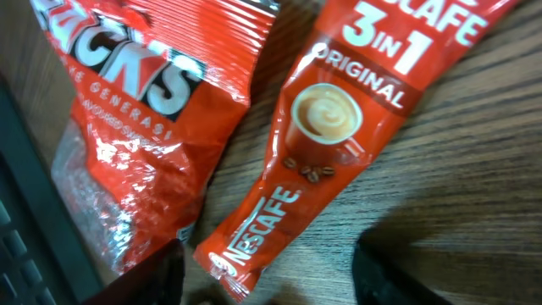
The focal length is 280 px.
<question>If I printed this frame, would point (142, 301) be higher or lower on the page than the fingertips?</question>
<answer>Lower</answer>
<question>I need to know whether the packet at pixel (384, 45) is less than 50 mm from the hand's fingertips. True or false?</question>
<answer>False</answer>
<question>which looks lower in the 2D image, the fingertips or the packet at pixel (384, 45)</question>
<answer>The fingertips</answer>
